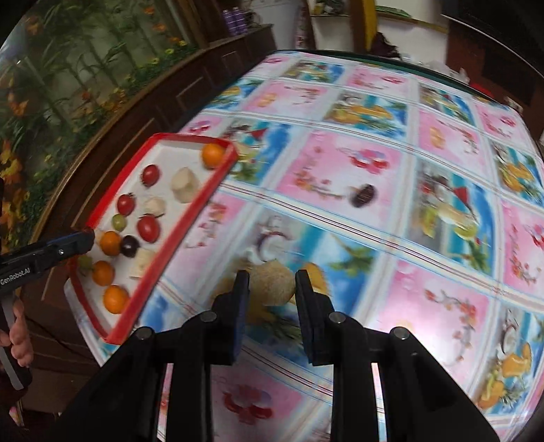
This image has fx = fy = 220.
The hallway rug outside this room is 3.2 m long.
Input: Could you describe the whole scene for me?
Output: A table is covered with a colourful patchwork-style cloth printed with fruit and flowers, and a red-rimmed tray of round, fruit- and vegetable-like items sits on it. Black gripper fingers reach in from the bottom of the view around a pale round item, and part of another black arm shows at the left. Dark wooden furniture and patterned fabric are visible around the table.
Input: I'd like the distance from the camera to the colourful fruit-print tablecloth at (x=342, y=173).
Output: 23.1 cm
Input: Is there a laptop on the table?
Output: No, there isn't.
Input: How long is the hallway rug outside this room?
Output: The hallway rug is 3.2 m long.
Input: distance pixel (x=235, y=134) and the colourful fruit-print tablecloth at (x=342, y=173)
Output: 18.0 cm
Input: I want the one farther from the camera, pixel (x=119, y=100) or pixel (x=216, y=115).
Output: pixel (x=119, y=100)
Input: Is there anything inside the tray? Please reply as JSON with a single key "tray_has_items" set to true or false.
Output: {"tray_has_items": true}
